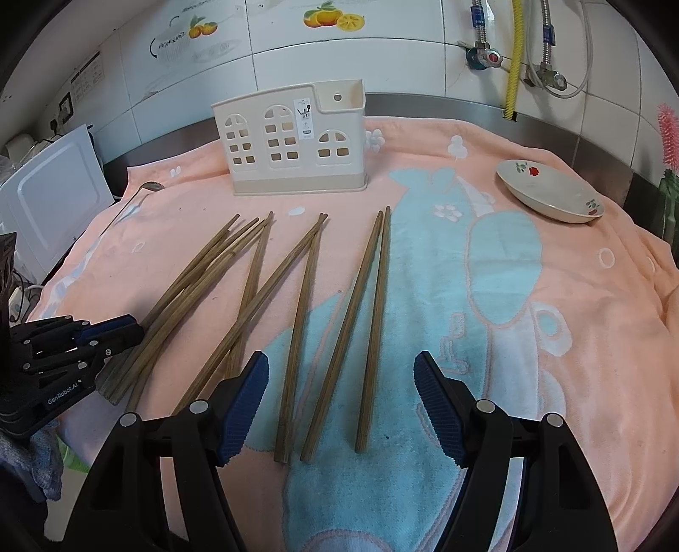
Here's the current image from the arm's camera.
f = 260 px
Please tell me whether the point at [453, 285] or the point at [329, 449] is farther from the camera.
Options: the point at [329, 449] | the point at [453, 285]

the point at [453, 285]

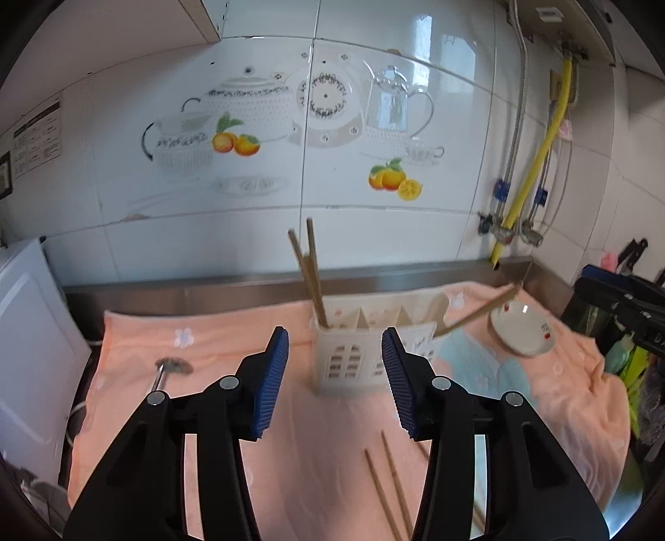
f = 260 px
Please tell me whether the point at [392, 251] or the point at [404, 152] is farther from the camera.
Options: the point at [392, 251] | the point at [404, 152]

the point at [392, 251]

